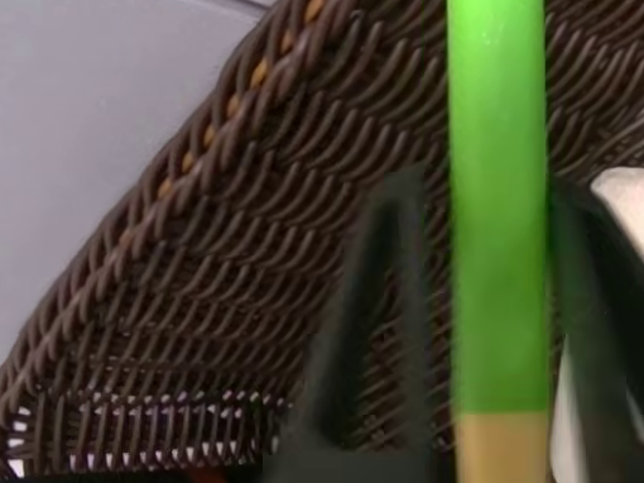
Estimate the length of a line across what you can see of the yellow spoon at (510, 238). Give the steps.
True size ≈ 1.5 cm
Edge pixels: (451, 239), (548, 238)
Size in pixels = √((548 - 451)² + (239 - 238)²) = 97 px
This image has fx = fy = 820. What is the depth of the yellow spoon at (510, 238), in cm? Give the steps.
Distance from the camera = focal length · true size / size in pixels = 820 · 1.5 / 97 = 12.7 cm
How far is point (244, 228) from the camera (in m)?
0.215
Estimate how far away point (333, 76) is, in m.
0.184
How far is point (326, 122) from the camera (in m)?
0.192
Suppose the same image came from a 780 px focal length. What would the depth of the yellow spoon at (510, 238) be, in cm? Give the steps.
Distance from the camera = focal length · true size / size in pixels = 780 · 1.5 / 97 = 12.1 cm
